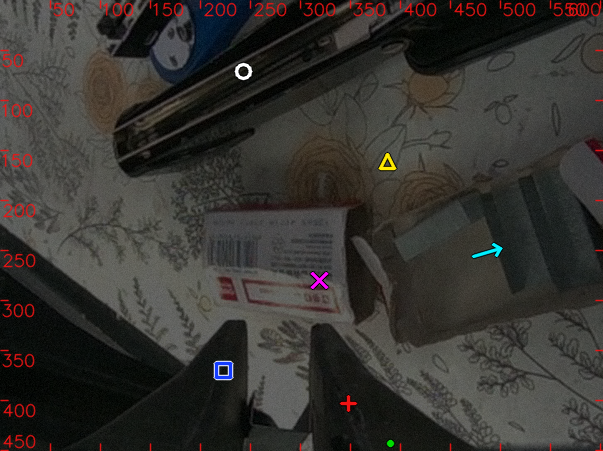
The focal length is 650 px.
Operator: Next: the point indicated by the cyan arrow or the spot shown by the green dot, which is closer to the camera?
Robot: The spot shown by the green dot.
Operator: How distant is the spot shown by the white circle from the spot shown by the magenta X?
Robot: 0.071 metres.
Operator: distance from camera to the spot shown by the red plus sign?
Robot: 0.093 metres.
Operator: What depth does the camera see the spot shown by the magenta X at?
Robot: 0.212 metres.
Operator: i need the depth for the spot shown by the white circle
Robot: 0.208 metres.
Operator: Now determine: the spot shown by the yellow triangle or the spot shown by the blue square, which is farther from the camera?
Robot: The spot shown by the yellow triangle.
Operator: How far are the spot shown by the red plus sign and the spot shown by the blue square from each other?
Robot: 0.024 metres.
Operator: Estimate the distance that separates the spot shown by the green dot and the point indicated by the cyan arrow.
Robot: 0.112 metres.
